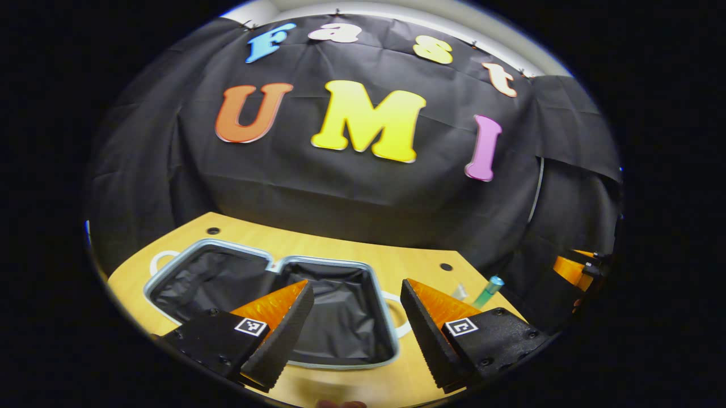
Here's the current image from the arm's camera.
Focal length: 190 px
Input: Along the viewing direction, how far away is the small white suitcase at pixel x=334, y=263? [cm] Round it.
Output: 39
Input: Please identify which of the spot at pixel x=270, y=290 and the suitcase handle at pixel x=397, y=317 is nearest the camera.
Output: spot at pixel x=270, y=290
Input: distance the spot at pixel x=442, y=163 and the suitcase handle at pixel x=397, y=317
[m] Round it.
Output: 0.56
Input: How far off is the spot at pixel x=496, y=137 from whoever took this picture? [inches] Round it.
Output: 22
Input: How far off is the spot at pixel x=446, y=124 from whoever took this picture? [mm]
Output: 543
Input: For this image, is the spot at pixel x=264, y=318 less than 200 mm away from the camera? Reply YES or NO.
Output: YES
